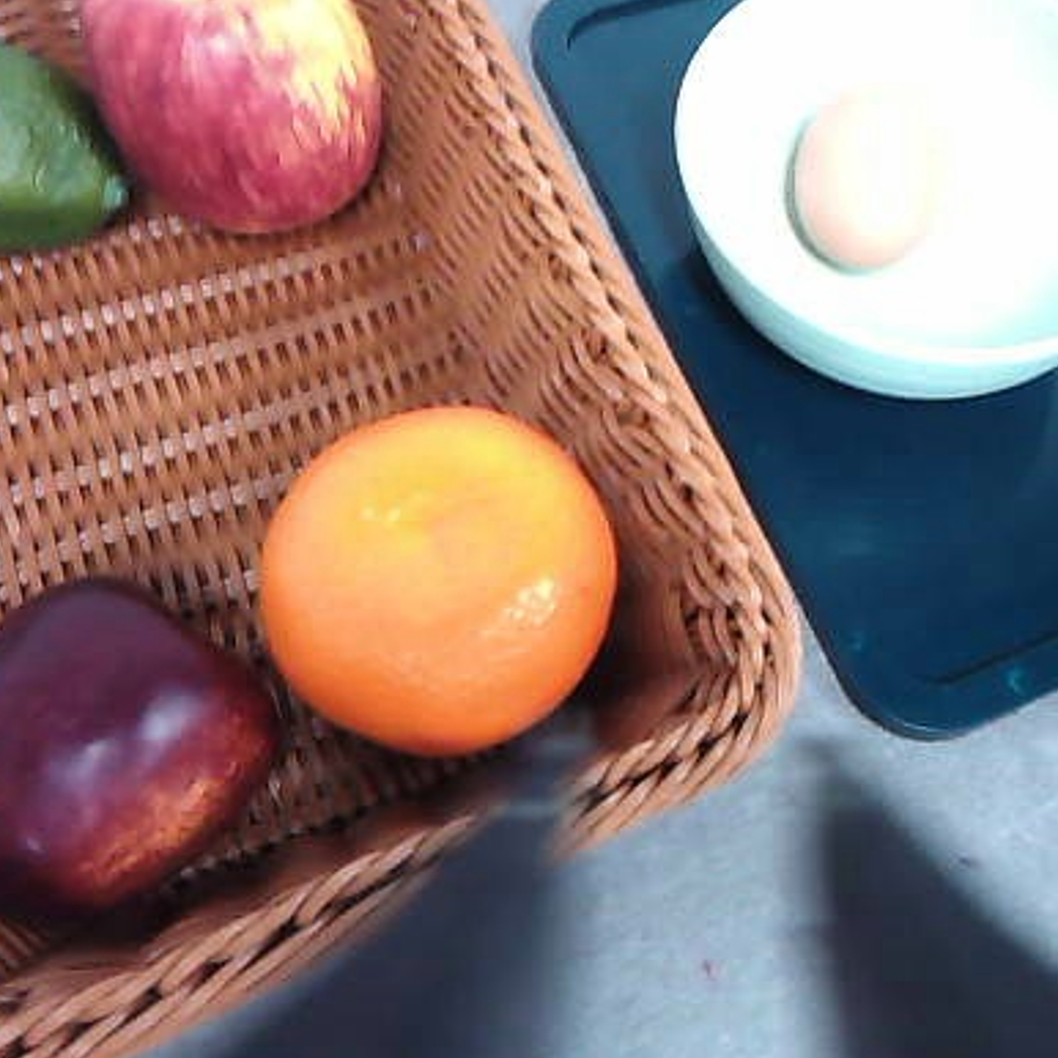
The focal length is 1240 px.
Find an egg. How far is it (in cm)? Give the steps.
Position in the image: (864, 179)
Opposite edges: (864, 97), (864, 269)
Size in pixels = 269 − 97 = 172 px
Actual size ≈ 5.4 cm
Depth = focal length × actual size ÷ size in pixels = 1240 × 5.4 ÷ 172 = 38.9 cm
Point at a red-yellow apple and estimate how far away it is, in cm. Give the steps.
Position in the image: (234, 72)
Opposite edges: (93, 94), (377, 69)
Size in pixels = √((377 − 93)² + (94 − 69)²) = 285 px
Actual size ≈ 6.8 cm
Depth = focal length × actual size ÷ size in pixels = 1240 × 6.8 ÷ 285 = 29.6 cm
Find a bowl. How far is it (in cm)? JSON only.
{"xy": [1020, 228], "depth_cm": 37.3}
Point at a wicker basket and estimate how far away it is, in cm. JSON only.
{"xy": [116, 368], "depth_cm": 33.3}
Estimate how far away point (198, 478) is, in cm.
31.9
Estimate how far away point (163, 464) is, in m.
0.320
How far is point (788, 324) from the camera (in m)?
0.315
